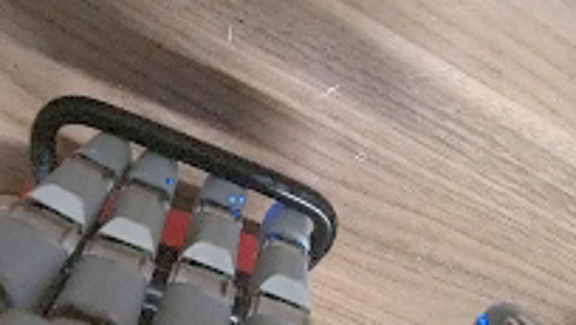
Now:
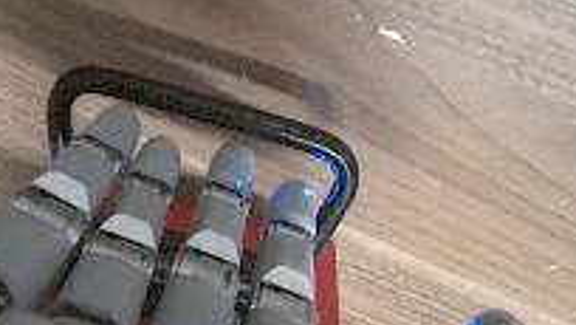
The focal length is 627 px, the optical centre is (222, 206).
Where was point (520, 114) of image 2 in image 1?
out of view
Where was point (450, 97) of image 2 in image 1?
out of view
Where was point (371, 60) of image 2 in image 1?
out of view
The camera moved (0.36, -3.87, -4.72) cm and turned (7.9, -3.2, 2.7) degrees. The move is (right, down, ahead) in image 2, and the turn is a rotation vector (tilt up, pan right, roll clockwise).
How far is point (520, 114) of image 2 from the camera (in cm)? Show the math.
Same point in image 1: out of view, so can't triangulate
Depth by eye ≈ 21.4 cm
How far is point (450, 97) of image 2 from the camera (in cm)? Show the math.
Same point in image 1: out of view, so can't triangulate
Depth by eye ≈ 21.4 cm
